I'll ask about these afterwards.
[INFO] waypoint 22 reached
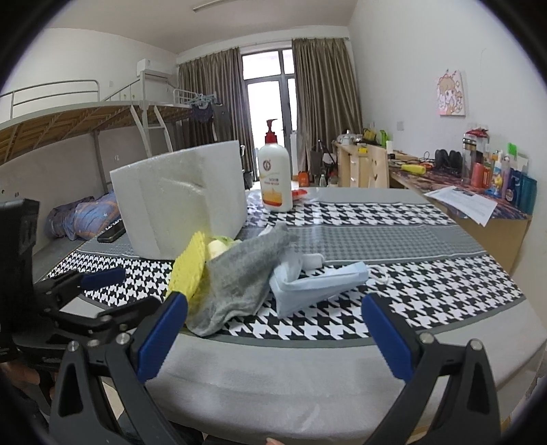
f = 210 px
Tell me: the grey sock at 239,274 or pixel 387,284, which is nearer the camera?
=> grey sock at 239,274
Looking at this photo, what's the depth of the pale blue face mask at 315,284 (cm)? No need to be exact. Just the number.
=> 18
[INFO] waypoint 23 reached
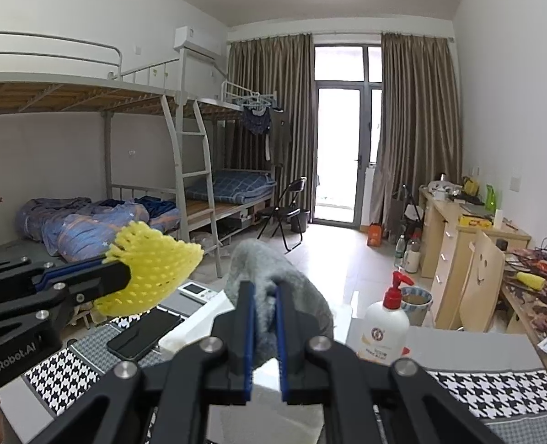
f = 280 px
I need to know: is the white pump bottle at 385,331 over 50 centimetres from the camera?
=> no
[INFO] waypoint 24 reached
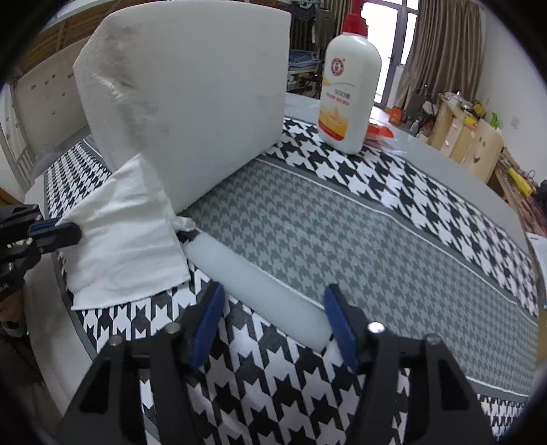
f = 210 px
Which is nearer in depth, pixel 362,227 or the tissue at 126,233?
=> tissue at 126,233
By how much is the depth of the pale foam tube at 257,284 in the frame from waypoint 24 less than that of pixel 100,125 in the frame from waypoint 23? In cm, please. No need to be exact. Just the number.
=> 205
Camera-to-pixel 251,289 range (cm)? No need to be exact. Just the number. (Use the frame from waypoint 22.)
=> 19
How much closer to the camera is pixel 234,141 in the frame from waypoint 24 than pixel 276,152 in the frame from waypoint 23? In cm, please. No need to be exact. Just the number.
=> 338
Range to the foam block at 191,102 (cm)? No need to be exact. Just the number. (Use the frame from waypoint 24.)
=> 11
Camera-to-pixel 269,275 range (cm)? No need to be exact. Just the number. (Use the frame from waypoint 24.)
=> 13
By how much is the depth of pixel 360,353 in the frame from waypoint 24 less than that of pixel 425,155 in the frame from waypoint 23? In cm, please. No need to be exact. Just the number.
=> 302
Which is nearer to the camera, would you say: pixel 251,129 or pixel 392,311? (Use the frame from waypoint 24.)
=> pixel 392,311
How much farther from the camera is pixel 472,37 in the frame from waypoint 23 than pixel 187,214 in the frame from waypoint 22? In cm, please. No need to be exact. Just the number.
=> 170
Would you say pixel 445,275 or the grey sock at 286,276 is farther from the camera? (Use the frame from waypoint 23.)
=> pixel 445,275
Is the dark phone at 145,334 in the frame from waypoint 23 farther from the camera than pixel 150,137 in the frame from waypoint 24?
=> yes
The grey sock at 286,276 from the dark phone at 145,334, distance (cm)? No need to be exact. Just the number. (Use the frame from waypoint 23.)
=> 47
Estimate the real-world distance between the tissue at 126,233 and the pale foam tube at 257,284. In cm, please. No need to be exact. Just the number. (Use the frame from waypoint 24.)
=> 9
